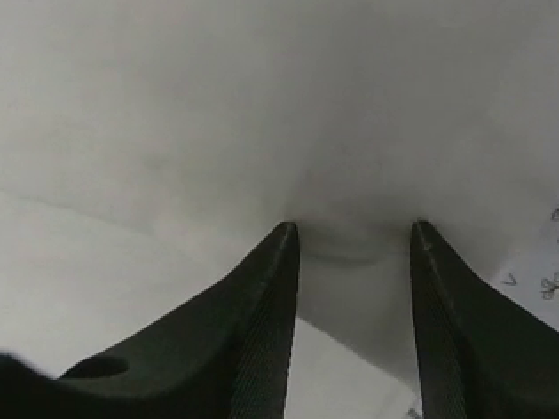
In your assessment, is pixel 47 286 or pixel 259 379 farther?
pixel 47 286

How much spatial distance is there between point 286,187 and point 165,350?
0.242 feet

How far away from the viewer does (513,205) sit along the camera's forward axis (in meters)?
0.143

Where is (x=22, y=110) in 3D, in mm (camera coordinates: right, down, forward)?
(-56, -22, 157)

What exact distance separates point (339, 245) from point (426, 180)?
0.088 ft

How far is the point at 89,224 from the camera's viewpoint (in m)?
0.172

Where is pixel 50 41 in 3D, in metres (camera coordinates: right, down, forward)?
(-0.046, -0.034, 0.145)

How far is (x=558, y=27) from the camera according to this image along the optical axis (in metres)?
0.119

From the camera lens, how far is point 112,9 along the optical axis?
0.138 meters

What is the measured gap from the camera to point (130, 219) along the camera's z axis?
0.168m

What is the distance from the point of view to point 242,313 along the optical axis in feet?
0.314

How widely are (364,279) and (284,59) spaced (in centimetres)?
5.6

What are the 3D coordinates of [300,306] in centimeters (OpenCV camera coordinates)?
(0.5, 2.3, 17.2)

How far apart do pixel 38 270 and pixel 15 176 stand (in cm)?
2.8

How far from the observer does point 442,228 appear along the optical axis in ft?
0.491

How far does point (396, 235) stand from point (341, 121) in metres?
0.030

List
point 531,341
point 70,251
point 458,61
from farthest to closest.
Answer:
point 70,251
point 458,61
point 531,341

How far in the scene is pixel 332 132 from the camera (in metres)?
0.143

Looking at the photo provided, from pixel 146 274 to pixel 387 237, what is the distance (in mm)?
62

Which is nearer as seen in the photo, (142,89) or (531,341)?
(531,341)

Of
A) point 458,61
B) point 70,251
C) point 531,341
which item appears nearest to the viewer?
point 531,341

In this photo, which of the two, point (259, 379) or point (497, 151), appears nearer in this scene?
point (259, 379)

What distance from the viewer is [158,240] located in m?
0.170
